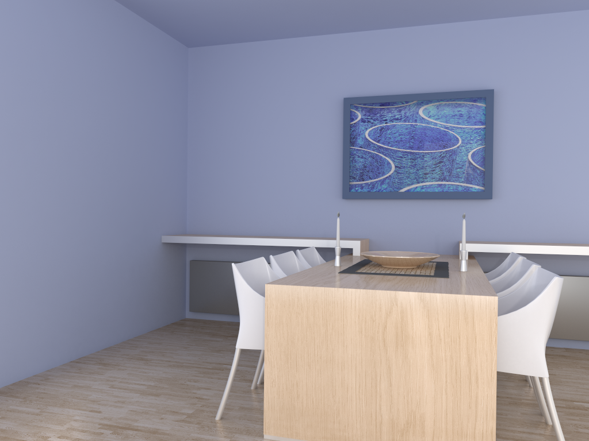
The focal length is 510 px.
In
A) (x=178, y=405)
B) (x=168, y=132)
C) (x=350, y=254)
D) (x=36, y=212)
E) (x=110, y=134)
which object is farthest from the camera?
(x=168, y=132)

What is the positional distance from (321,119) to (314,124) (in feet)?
0.28

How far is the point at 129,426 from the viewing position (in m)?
2.48

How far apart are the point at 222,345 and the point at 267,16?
8.94ft

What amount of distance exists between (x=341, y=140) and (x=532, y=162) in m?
1.61

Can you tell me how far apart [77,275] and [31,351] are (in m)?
0.59

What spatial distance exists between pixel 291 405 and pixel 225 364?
4.28ft

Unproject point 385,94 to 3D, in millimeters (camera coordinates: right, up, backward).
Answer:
(805, 1115, -4506)

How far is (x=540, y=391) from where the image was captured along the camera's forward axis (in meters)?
2.56

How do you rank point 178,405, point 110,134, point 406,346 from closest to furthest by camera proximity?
point 406,346, point 178,405, point 110,134

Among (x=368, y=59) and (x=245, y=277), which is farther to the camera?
(x=368, y=59)

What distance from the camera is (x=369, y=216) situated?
4.56 metres

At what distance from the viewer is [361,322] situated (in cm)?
223

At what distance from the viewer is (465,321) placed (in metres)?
2.10

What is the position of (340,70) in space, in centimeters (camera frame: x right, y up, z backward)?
(42, 136, -463)

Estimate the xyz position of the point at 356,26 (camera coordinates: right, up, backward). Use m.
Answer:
(0.54, 1.70, -4.44)

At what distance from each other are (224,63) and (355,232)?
2.09 m

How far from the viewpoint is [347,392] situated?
7.37 feet

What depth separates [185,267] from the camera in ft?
16.7

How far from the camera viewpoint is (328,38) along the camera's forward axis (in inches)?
183

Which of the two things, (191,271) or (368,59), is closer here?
(368,59)

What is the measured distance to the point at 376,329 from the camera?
2207mm

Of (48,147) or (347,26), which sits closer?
(48,147)
